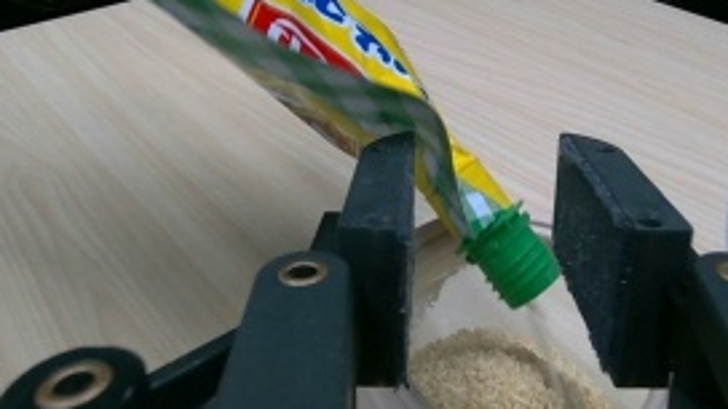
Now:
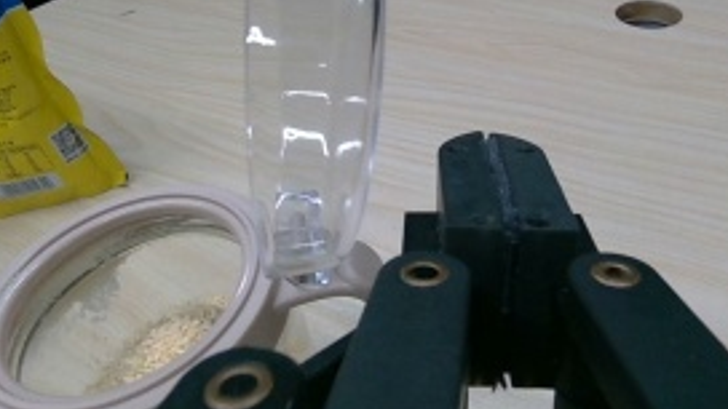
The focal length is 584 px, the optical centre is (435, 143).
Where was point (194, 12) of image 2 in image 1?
[419, 7]
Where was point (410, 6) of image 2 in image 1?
[644, 58]
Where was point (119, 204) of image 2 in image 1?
hidden
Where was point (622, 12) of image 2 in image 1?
out of view
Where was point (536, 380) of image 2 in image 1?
on the gripper
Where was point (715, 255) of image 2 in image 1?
out of view
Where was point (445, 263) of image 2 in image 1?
on the gripper
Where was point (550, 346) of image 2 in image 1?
on the gripper
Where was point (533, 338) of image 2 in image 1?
on the gripper
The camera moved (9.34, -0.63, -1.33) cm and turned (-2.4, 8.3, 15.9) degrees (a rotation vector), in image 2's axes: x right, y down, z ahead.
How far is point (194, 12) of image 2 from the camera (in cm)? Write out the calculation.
Same point in image 1: (419, 7)
Lens distortion: small
Without the rotation = (419, 7) rotated by (2.4, -8.3, -15.9) degrees = (292, 0)
Disparity in x = 292 - 194 = 98 px
Pixels from centre = 292 - 435 = -143 px
Depth = (focal length * move right - pixels from centre * move ahead) / disparity = (584 * 9.34 - (-143) * (-1.33)) / 98 = (5454.56 - 190.19) / 98 = 5264.37 / 98 = 53.7 cm
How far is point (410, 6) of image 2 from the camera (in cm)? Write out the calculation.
Same point in image 1: (644, 58)
Lens distortion: small
Without the rotation = (644, 58) rotated by (2.4, -8.3, -15.9) degrees = (522, -5)
Disparity in x = 522 - 410 = 112 px
Pixels from centre = 522 - 435 = 87 px
Depth = (focal length * move right - pixels from centre * move ahead) / disparity = (584 * 9.34 - 87 * (-1.33)) / 112 = (5454.56 - (-115.71)) / 112 = 5570.27 / 112 = 49.7 cm
